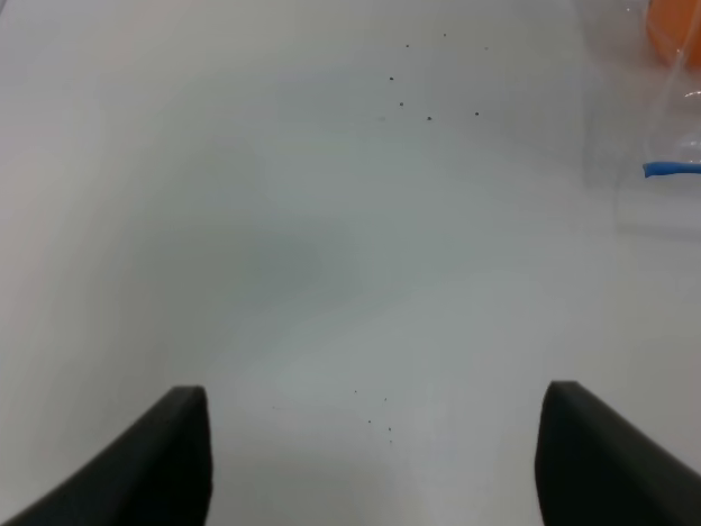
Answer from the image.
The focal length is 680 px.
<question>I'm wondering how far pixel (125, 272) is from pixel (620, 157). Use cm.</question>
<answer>About 32.7 cm.</answer>
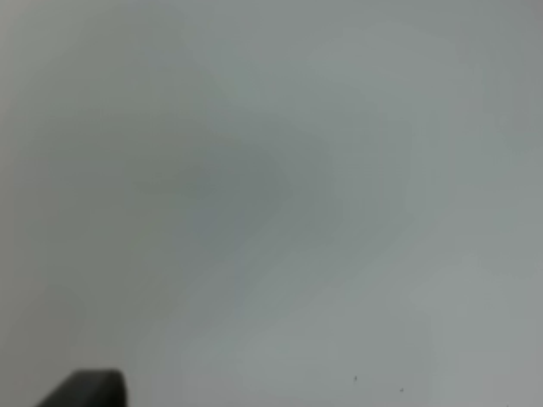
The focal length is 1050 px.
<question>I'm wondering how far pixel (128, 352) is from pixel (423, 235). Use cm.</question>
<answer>About 11.9 cm.</answer>
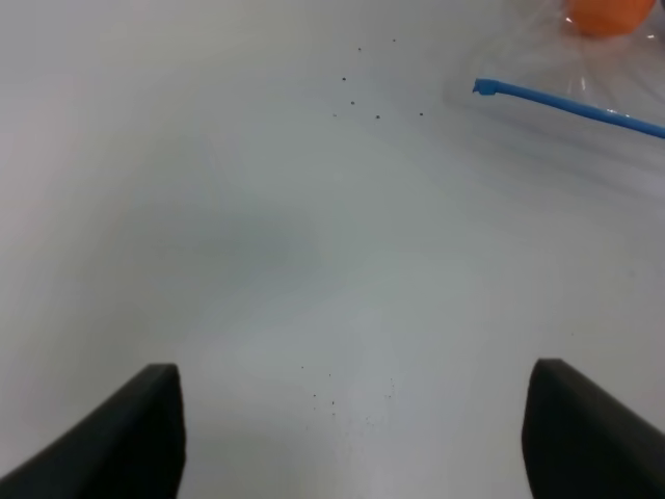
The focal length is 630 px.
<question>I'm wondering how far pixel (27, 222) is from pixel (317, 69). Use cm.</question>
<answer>About 24.3 cm.</answer>
